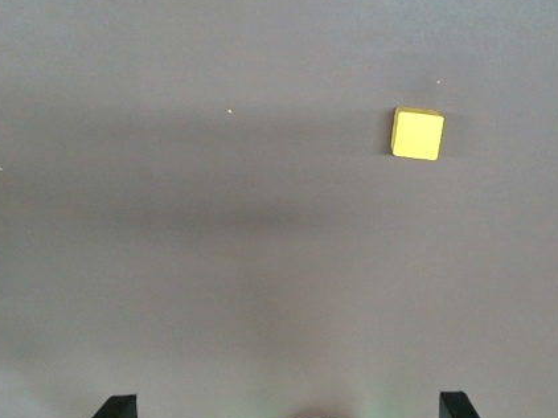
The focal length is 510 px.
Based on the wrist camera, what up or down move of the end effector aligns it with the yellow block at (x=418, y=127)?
up: 11.0 centimetres
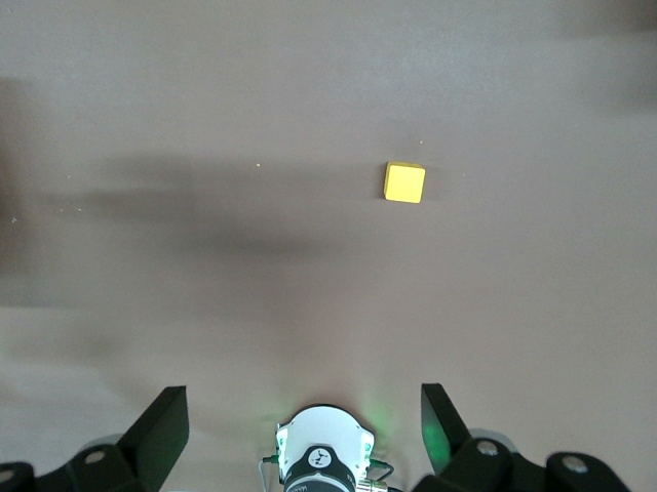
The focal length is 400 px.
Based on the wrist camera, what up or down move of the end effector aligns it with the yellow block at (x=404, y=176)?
up: 11.3 centimetres
